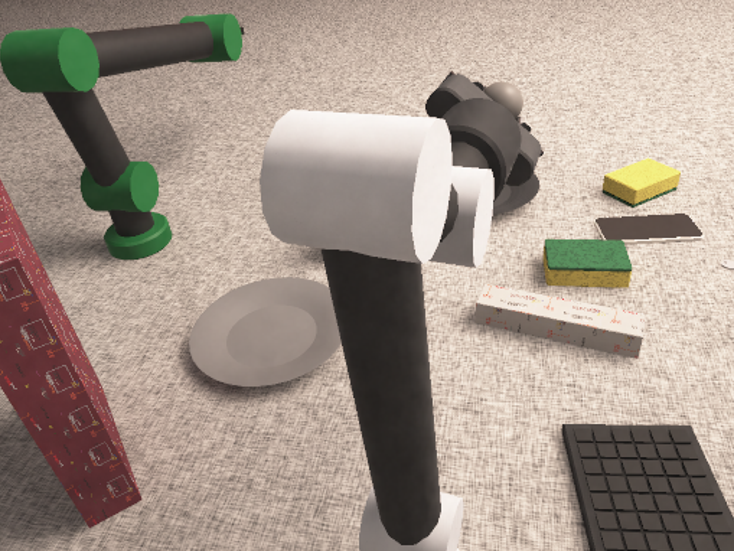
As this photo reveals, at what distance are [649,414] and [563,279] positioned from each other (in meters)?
0.23

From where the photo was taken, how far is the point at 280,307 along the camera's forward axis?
0.86 meters

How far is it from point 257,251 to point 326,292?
0.640 feet

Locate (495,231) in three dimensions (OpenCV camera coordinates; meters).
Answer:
(0.212, -0.073, 0.980)

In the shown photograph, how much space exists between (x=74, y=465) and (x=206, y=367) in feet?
0.72

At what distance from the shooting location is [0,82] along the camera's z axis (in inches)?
77.75

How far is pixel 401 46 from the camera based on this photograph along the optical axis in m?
1.88

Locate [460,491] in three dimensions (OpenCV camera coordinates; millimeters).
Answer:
(94, 218, 609)

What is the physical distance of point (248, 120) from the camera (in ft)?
4.86

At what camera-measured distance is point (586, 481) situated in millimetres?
592

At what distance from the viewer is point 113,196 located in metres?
0.94

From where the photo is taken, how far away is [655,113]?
129.5 cm

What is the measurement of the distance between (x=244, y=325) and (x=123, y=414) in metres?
0.20

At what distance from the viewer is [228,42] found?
1078 mm

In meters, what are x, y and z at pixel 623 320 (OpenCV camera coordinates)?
(0.313, 0.055, 0.734)

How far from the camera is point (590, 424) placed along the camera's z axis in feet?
2.11
